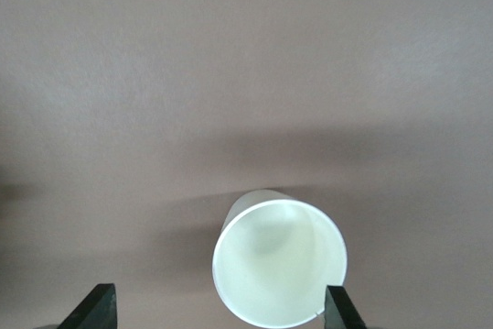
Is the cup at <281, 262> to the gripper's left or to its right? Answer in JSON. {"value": "right"}
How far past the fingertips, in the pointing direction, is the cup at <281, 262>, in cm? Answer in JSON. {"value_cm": 10.4}
